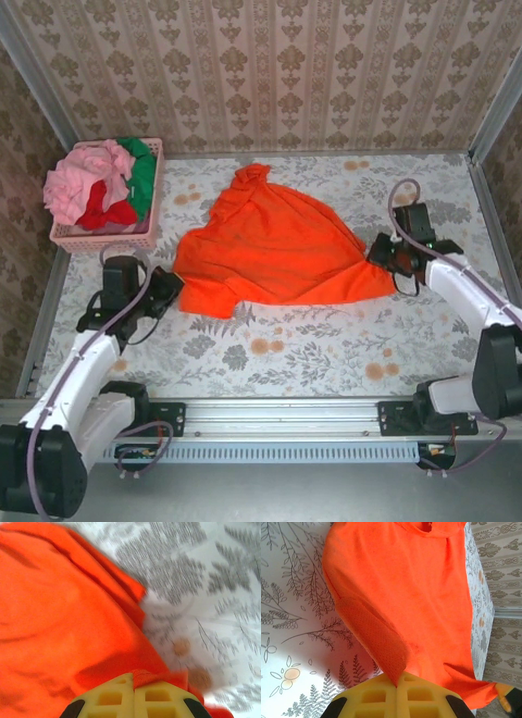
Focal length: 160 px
Query: Are my fingertips within 4 inches of the orange t-shirt at 60,624? (yes/no)
Result: no
